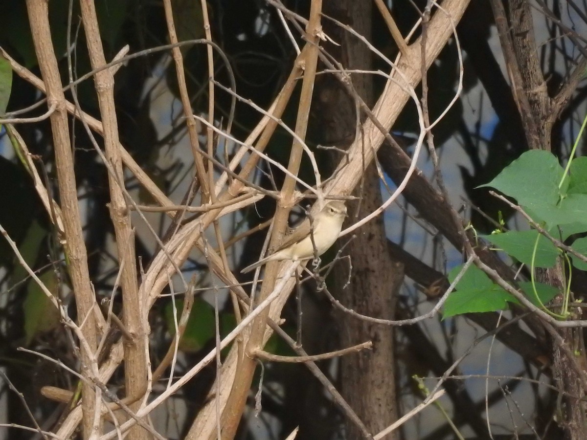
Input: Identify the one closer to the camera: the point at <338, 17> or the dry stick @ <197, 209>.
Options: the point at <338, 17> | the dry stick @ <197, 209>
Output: the dry stick @ <197, 209>
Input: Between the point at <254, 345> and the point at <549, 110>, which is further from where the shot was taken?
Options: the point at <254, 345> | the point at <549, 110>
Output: the point at <549, 110>
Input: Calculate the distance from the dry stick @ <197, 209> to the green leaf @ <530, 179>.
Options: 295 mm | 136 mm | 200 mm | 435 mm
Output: 295 mm
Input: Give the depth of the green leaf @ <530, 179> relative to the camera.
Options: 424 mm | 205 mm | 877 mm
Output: 877 mm
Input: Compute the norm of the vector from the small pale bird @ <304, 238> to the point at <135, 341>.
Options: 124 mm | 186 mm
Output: 186 mm
